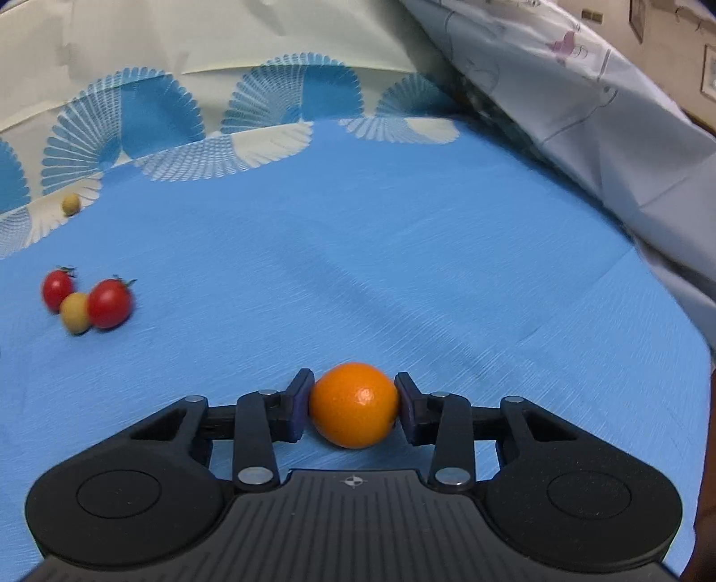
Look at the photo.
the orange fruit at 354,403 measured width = 33 mm
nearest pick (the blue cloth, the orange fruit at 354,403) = the orange fruit
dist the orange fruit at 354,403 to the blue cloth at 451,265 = 163 mm
